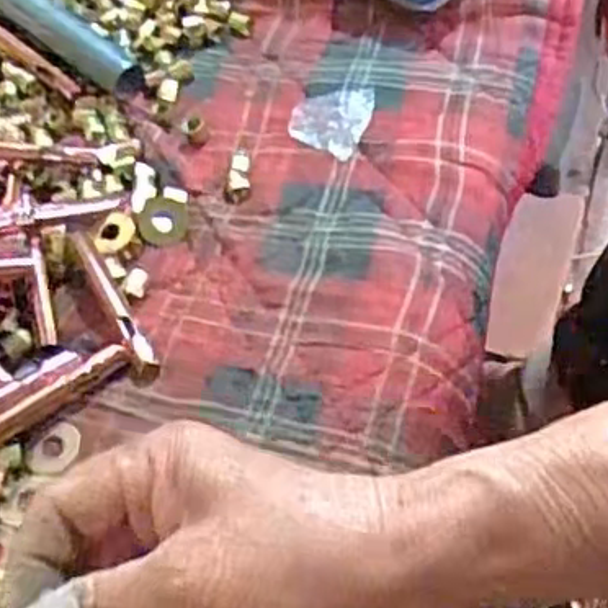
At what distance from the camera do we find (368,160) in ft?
1.676

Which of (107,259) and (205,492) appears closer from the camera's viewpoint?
(205,492)

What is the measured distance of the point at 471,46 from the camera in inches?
21.95

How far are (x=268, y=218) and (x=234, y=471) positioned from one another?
22.2 cm

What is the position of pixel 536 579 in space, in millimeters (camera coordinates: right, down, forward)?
(72, 85, 304)

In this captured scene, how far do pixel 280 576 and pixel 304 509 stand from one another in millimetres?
20

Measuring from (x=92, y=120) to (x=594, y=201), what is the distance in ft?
2.314

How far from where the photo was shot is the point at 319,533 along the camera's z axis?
0.282 m

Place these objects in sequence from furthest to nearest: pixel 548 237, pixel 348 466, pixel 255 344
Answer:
pixel 548 237 → pixel 255 344 → pixel 348 466

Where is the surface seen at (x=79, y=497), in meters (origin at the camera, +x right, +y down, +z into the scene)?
(-0.069, 0.059, 0.308)

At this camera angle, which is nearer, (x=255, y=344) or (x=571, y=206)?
(x=255, y=344)

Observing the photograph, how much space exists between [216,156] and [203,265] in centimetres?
7.4

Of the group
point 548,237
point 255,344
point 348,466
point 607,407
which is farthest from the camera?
point 548,237

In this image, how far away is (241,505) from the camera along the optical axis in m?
0.289

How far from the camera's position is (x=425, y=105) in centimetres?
53.0

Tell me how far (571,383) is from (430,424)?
183mm

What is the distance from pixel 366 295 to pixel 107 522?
189 mm

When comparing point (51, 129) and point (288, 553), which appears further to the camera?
point (51, 129)

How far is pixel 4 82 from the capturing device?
1.847 ft

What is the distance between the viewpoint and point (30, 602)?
0.987 feet

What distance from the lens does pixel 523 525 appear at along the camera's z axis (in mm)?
297

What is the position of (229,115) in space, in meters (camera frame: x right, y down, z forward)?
(-0.042, -0.106, 0.545)

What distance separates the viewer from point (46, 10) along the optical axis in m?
0.564
